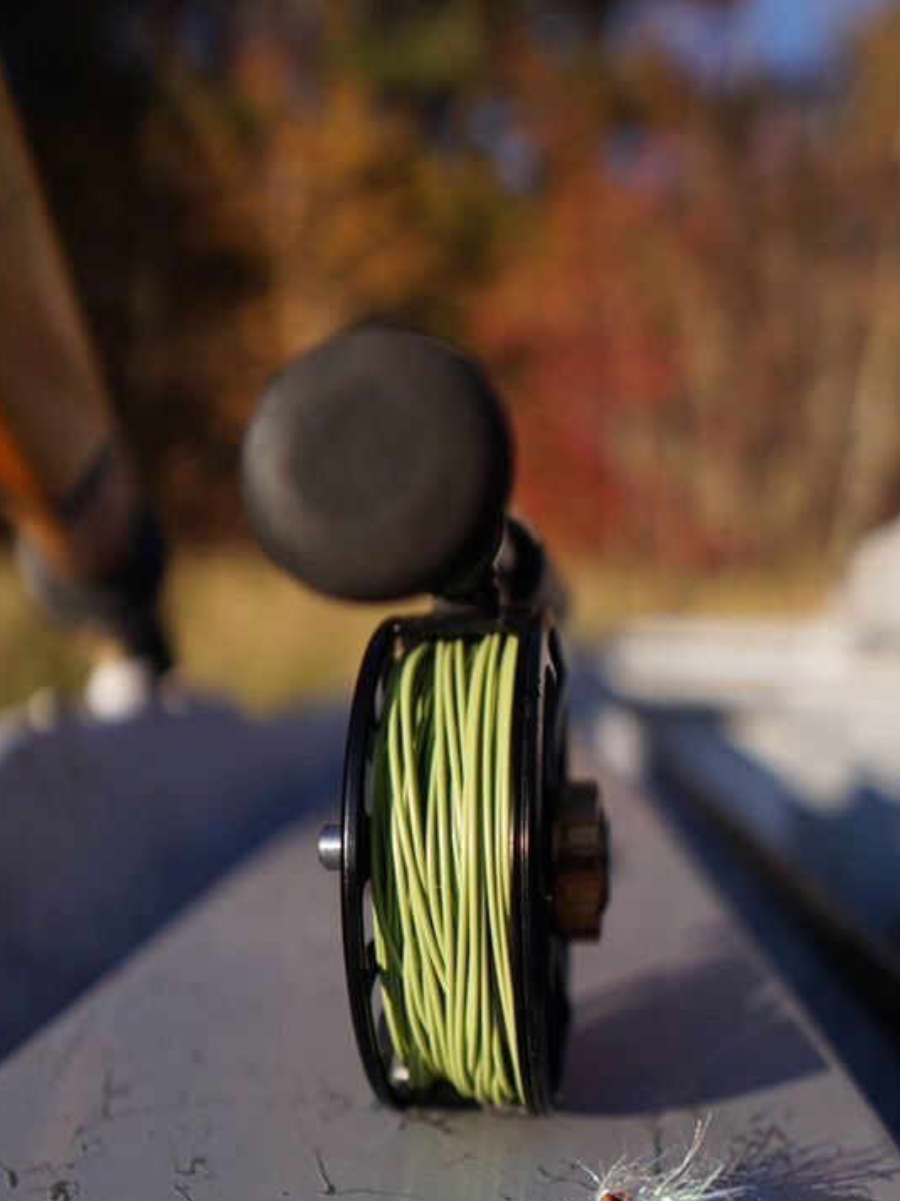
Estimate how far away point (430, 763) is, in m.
0.273
